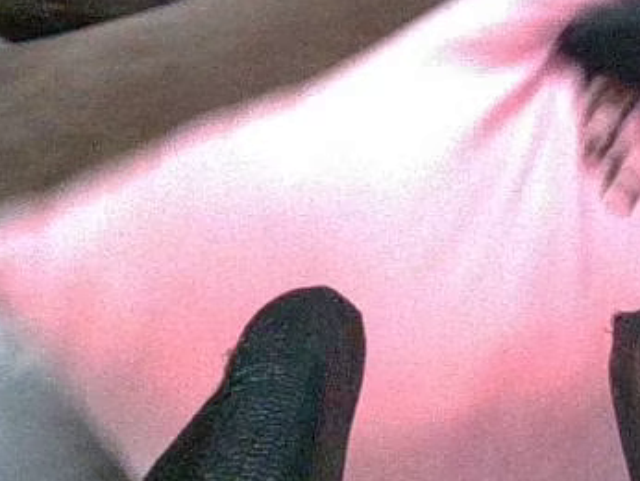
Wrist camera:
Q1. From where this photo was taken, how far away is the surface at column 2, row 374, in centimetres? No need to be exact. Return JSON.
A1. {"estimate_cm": 38}

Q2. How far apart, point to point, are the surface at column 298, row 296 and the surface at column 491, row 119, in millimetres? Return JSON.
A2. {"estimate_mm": 194}

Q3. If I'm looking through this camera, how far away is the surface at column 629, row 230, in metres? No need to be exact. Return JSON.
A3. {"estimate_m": 0.28}

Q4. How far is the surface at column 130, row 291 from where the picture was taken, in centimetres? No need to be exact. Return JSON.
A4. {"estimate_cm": 29}

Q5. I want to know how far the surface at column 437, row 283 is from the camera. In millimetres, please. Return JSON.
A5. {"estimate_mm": 262}

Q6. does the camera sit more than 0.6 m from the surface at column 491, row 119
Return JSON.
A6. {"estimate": false}

